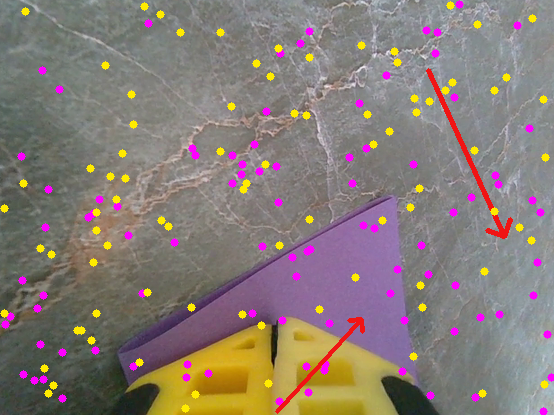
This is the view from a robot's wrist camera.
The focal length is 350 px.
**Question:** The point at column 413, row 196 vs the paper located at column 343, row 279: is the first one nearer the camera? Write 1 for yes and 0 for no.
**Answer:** 0

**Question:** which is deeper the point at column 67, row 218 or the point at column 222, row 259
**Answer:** the point at column 222, row 259

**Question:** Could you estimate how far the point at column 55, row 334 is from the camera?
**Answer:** approximately 2.5 inches

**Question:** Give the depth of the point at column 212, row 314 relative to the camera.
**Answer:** approximately 3.2 inches

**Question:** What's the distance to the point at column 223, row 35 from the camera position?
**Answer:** approximately 3.1 inches

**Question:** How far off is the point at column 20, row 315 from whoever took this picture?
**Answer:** approximately 2.3 inches

